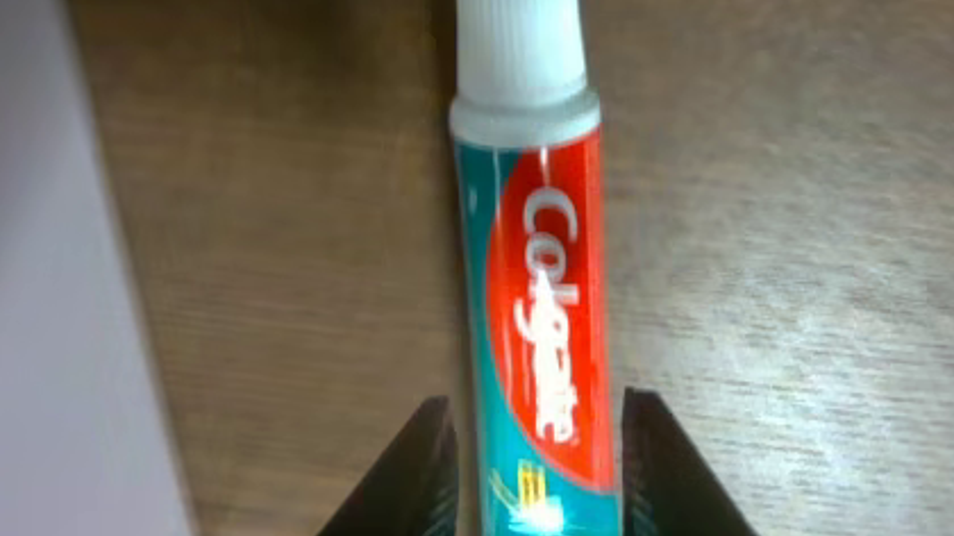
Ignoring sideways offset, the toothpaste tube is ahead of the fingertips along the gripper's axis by 0.7 inches.
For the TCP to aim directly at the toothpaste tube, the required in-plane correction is 0.0 inches to the right and 1.5 inches up.
